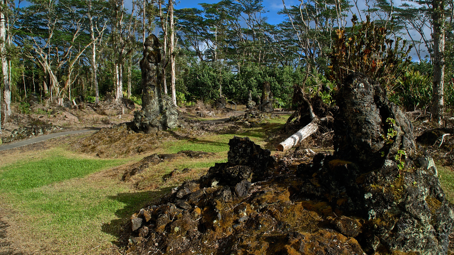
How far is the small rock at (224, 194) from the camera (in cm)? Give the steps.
Edges: (224, 186), (224, 202)
Real size ≈ 22.6 cm
Size in the image = 202 - 186 = 16 px
Focal length ≈ 260 px
Distance from the camera = focal length × real size / size in the image = 260 × 22.6 / 16 = 367.2 cm
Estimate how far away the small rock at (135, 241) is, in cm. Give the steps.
Edges: (128, 239), (141, 240)
Real size ≈ 18.7 cm
Size in the image = √((141 - 128)² + (240 - 239)²) = 13 px
Distance from the camera = focal length × real size / size in the image = 260 × 18.7 / 13 = 374.0 cm
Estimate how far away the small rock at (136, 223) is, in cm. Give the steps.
Edges: (134, 217), (134, 231)
Real size ≈ 20.3 cm
Size in the image = 231 - 217 = 14 px
Distance from the camera = focal length × real size / size in the image = 260 × 20.3 / 14 = 377.0 cm
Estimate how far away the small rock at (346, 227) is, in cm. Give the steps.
Edges: (331, 222), (361, 231)
Real size ≈ 33.3 cm
Size in the image = √((361 - 331)² + (231 - 222)²) = 31 px
Distance from the camera = focal length × real size / size in the image = 260 × 33.3 / 31 = 279.3 cm
